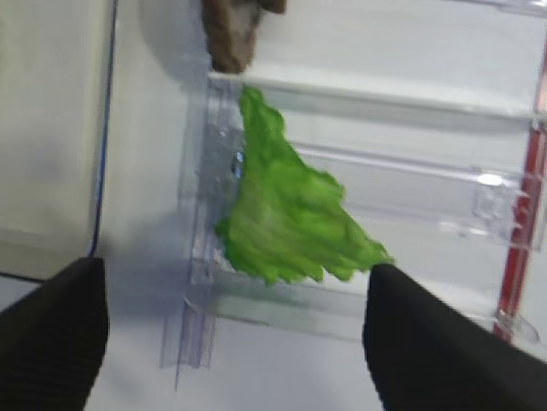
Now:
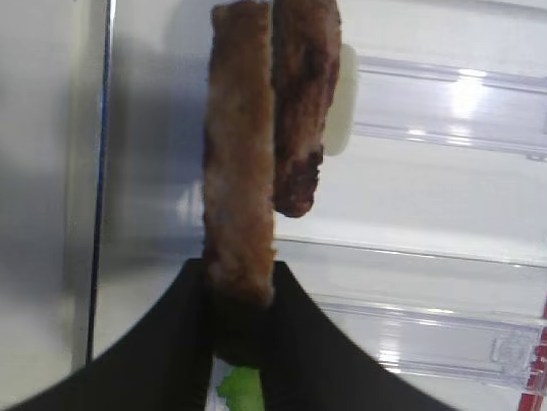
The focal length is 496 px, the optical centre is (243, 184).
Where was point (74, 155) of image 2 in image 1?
[98, 6]
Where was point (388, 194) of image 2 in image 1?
[370, 46]
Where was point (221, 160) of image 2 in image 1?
moved
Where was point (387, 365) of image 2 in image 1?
[371, 214]
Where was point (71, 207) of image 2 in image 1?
[94, 53]
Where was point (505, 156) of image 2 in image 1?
[478, 10]
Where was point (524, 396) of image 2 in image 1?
[509, 252]
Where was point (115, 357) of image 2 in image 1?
on the gripper
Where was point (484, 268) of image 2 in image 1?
[462, 119]
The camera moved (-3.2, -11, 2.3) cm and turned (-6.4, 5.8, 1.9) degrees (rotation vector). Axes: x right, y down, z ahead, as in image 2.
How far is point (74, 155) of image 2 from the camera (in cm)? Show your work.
Same point in image 1: (98, 6)
Lens distortion: small
Without the rotation = (98, 6) rotated by (6.4, -5.8, -1.9) degrees = (25, -61)
Parallax in y = -61 − 155 = -216 px
Pixels from centre = -61 − 184 = -245 px
Depth = (focal length × move down − pixels from centre × move ahead) ÷ parallax = (496 × (-11) − (-245) × 2.3) ÷ (-216) = (-5456 − (-563.5)) ÷ (-216) = -4892.5 ÷ (-216) = 22.7 cm
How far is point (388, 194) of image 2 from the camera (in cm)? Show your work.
Same point in image 1: (370, 46)
Lens distortion: small
Without the rotation = (370, 46) rotated by (6.4, -5.8, -1.9) degrees = (316, -16)
Parallax in y = -16 − 194 = -210 px
Pixels from centre = -16 − 184 = -200 px
Depth = (focal length × move down − pixels from centre × move ahead) ÷ parallax = (496 × (-11) − (-200) × 2.3) ÷ (-210) = (-5456 − (-460)) ÷ (-210) = -4996 ÷ (-210) = 23.8 cm
